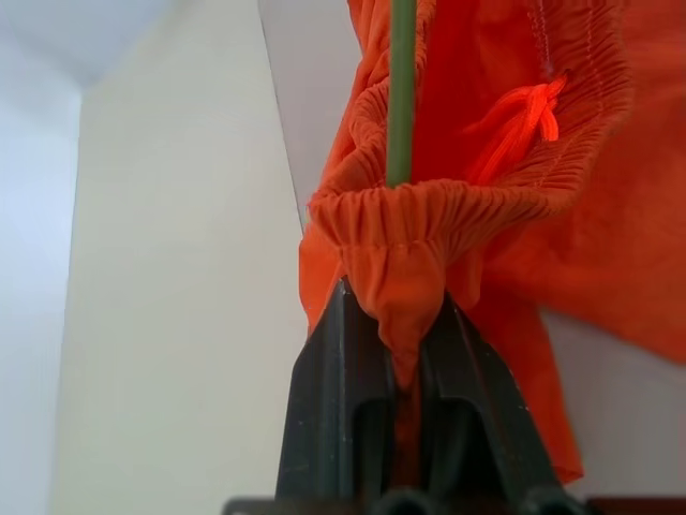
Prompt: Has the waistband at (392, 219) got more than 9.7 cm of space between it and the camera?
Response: nope

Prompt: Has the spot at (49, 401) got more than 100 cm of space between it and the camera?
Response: nope

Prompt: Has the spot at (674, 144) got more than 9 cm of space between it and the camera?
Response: yep

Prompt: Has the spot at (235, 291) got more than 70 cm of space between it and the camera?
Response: nope

